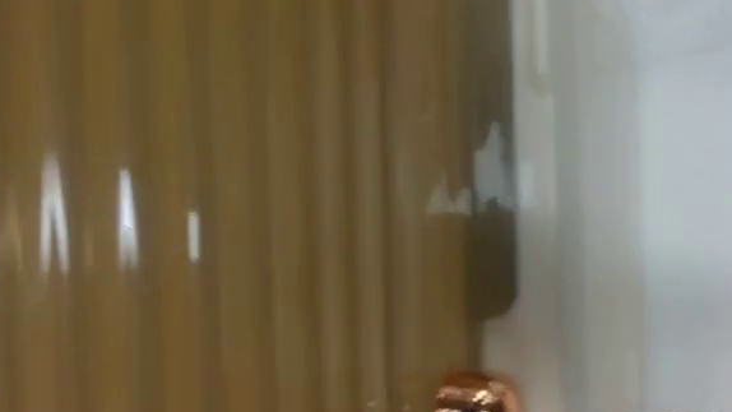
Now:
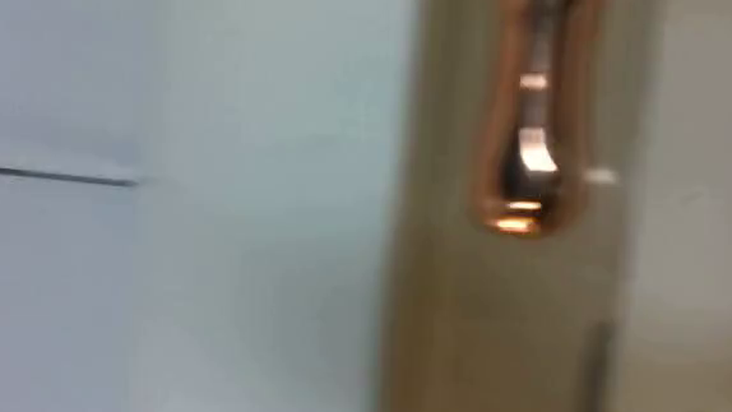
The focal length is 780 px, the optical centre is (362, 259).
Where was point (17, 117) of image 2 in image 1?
out of view
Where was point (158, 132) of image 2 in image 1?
out of view
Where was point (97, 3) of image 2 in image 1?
out of view
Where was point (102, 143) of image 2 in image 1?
out of view
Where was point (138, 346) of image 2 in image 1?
out of view
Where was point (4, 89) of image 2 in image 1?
out of view
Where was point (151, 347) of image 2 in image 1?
out of view
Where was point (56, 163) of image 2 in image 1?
out of view
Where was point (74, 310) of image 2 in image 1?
out of view
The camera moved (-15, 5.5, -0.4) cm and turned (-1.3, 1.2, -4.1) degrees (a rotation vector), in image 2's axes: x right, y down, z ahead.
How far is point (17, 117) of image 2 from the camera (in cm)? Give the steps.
In image 1: out of view, so can't triangulate
Estimated depth ≈ 36.5 cm
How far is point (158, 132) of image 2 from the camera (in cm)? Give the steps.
In image 1: out of view, so can't triangulate
Estimated depth ≈ 43.9 cm
